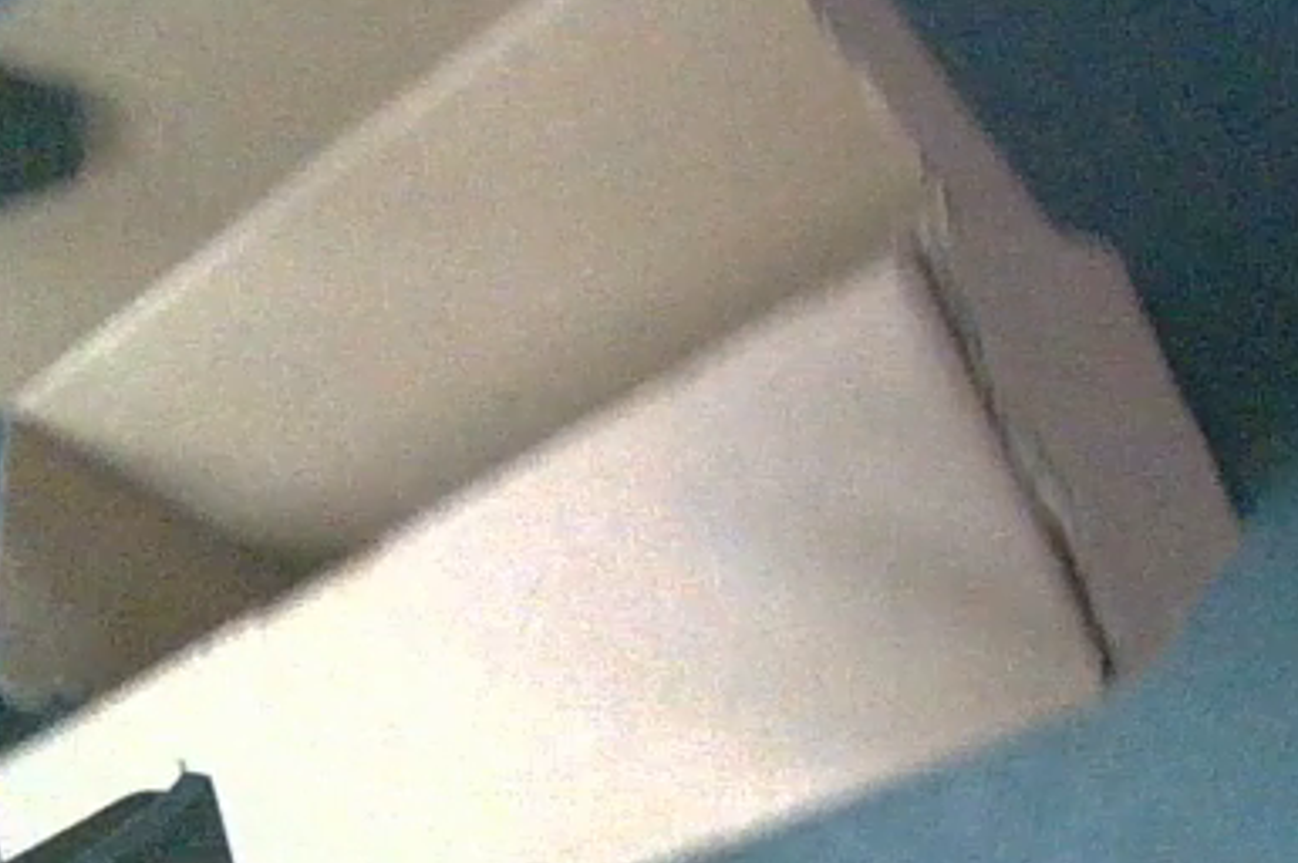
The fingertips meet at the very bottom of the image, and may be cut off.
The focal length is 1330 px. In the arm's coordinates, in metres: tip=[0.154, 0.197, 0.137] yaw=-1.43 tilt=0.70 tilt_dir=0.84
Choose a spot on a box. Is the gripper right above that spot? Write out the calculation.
Box: pixel (571, 561)
Going straight down, the gripper lands at: (1024, 751)
Offset right in the picture ≈ -0.051 m
Offset up in the picture ≈ 0.017 m
Picture right, in the arm's axes = (cos(yaw), sin(yaw)) = (cos(-1.43), sin(-1.43)) = (0.140, -0.990)
Picture up, in the arm's axes = (-sin(yaw), cos(yaw)) = (0.990, 0.140)
Move = offset right · picture right + offset up · picture up = -0.051 · (0.140, -0.990) + 0.017 · (0.990, 0.140) = (0.010, 0.053) m
New position = tip + move = (0.154, 0.197) + (0.010, 0.053) = (0.164, 0.250) m
Length of the move = √(0.010² + 0.053²) = 0.054 m
Lined up (within 0.02 m)? 0.054 ≥ 0.02, so no
